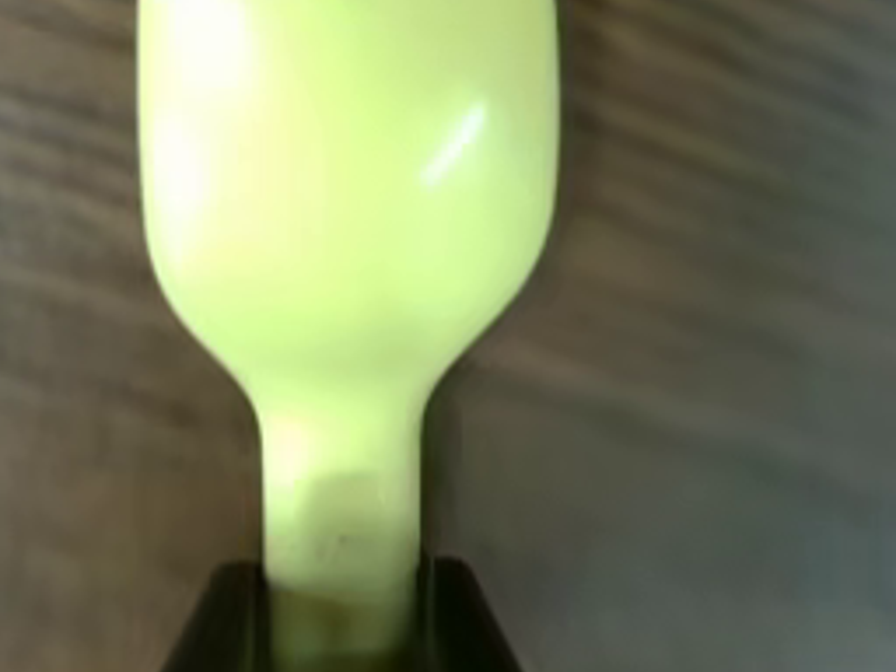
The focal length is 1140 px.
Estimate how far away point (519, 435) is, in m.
0.098
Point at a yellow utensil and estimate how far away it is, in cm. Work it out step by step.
Location: (344, 85)
Endpoints: (145, 213), (547, 213)
Size in pixels = 547 - 145 = 402 px
True size ≈ 2.9 cm
Depth = focal length × true size / size in pixels = 1140 × 2.9 / 402 = 8.2 cm
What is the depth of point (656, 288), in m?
0.092
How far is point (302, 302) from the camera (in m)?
0.081
